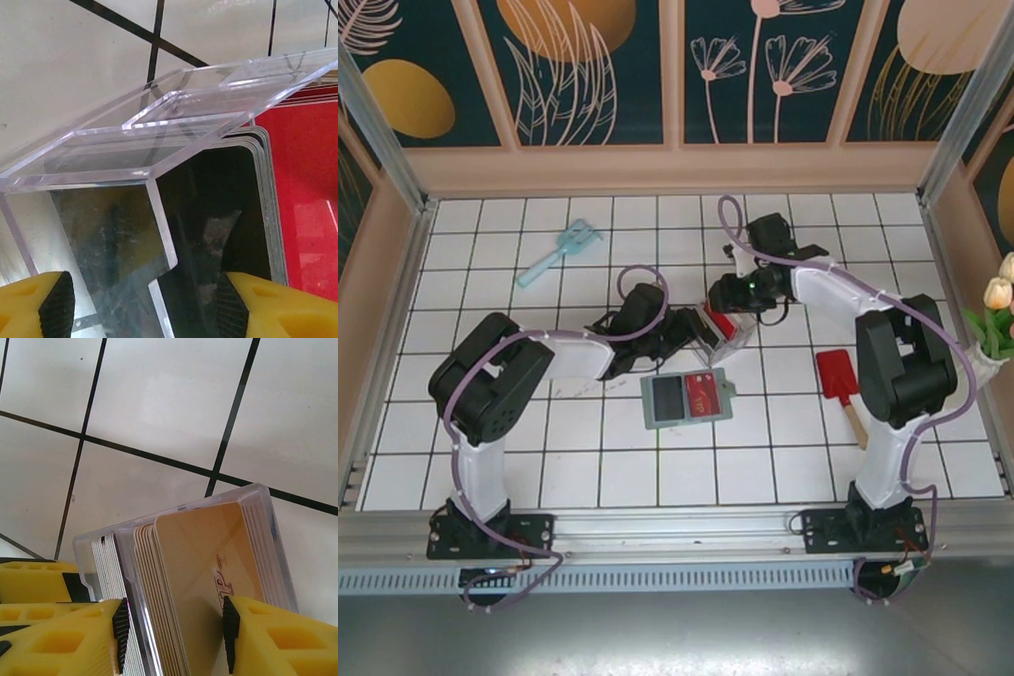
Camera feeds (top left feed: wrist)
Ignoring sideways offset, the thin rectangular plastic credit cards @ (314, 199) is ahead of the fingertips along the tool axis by 22 mm.
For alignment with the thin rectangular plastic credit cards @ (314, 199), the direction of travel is right.
